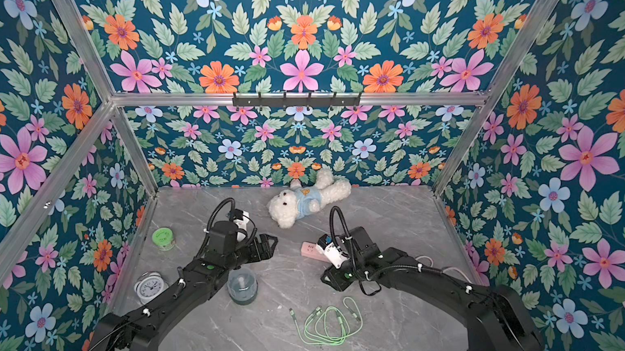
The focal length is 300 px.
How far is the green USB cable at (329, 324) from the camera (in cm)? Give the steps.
Opposite edges: (295, 330), (363, 317)
True size: about 20.0 cm
Size in pixels = sqrt((363 - 295)^2 + (330 - 317)^2) = 69 px
Depth = focal length * true size / size in pixels = 300 * 20.0 / 69 = 87.0 cm
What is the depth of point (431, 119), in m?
1.020
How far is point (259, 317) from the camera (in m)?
0.897
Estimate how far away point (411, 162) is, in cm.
117.2
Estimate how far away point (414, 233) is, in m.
1.092
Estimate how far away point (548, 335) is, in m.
0.774
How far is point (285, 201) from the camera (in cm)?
106.0
